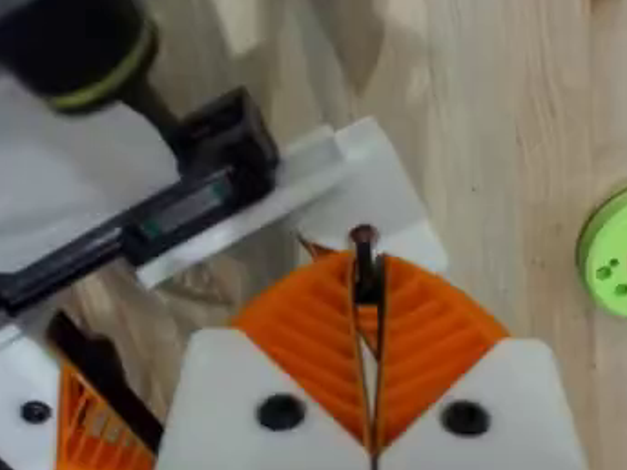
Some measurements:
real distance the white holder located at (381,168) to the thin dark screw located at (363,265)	3.9 centimetres
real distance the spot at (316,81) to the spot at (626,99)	18.0 centimetres
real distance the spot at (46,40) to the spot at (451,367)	11.3 centimetres
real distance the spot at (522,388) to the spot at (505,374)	0.6 centimetres
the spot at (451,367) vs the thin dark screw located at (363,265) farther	the thin dark screw located at (363,265)
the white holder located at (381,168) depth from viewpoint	20.6 centimetres
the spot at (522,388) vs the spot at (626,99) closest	the spot at (522,388)
